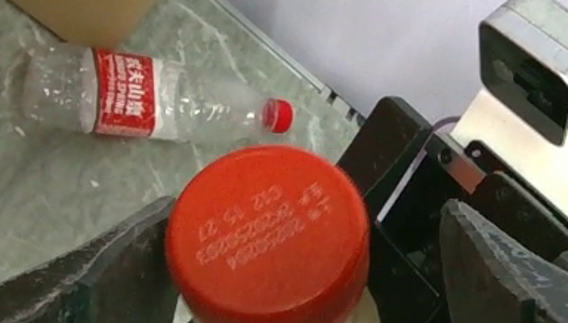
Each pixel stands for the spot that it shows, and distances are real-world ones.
How much distance lies between point (437, 310) and point (284, 270), point to point? Roughly is fine.
Answer:
14 cm
Say the depth of point (309, 233). Roughly is fine.
Answer:
12 cm
quick check: point (330, 270) or point (123, 61) closer to cam?
Answer:
Point (330, 270)
how far behind point (284, 270), depth-wise, is point (437, 310)? Roughly is fine.
Answer:
12 cm
Tell me the distance between the camera and point (335, 224). Roughly is fine.
Answer:
12 cm
Along the viewing direction, how far away is point (395, 49)? Roughly is fine.
Answer:
70 cm
